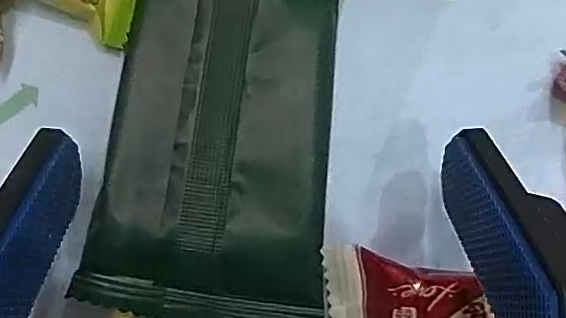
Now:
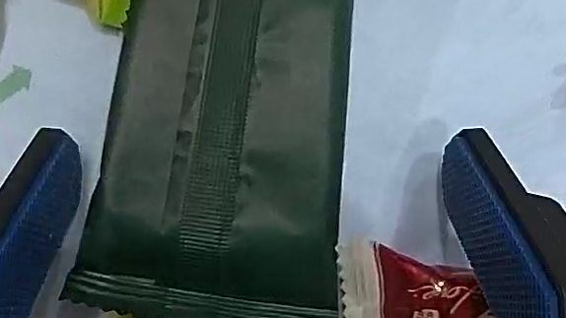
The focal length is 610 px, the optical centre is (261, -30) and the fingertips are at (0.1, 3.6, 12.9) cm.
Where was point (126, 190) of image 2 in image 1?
[127, 197]
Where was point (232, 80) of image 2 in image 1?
[224, 95]
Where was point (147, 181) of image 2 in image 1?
[146, 189]
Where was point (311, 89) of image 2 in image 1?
[298, 103]
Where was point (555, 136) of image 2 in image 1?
[531, 147]
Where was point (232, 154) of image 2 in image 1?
[224, 164]
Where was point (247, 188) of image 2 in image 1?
[238, 196]
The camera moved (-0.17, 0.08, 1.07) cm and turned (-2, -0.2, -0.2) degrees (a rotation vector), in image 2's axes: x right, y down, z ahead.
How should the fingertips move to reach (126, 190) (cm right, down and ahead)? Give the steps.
In image 1: (127, 197)
Lens distortion: too large to triangulate
Depth ≈ 11.1 cm
Right of the camera ≈ -2.6 cm
Down from the camera ≈ 4.3 cm
Offset = (right, down, depth) - fingertips = (-2.6, 4.3, 11.1) - (0.1, 3.6, 12.9) = (-2.7, 0.7, -1.8) cm
If I closed now, would that point be between the fingertips? maybe
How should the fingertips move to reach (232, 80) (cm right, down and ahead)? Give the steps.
In image 1: (224, 95)
Lens distortion: small
With the camera's turn undone = (224, 95) rotated by (2, 0.2, 0.2) degrees = (226, 73)
Disparity in y = 73 - 80 = -7 px, too small to triangulate
Depth ≈ 12.0 cm
Right of the camera = (x - centre x) * depth / focal length = (232 - 261) * 12.0 / 610 = -0.6 cm
Down from the camera = (y - centre y) * depth / focal length = (80 - (-30)) * 12.0 / 610 = 2.2 cm
Offset = (right, down, depth) - fingertips = (-0.6, 2.2, 12.0) - (0.1, 3.6, 12.9) = (-0.7, -1.4, -0.9) cm
If I closed now, would that point be between the fingertips? maybe
